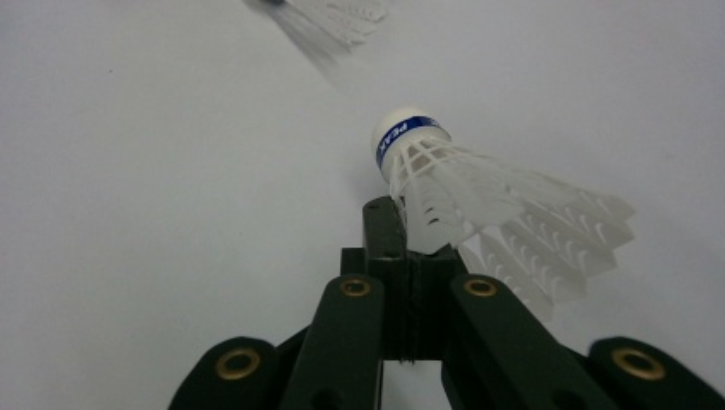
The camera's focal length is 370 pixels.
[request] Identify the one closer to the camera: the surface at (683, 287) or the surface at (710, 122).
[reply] The surface at (683, 287).
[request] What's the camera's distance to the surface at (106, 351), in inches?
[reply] 4.8 inches.
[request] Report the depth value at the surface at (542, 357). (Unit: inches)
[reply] 2.1 inches.
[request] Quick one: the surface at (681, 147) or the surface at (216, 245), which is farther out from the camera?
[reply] The surface at (681, 147).
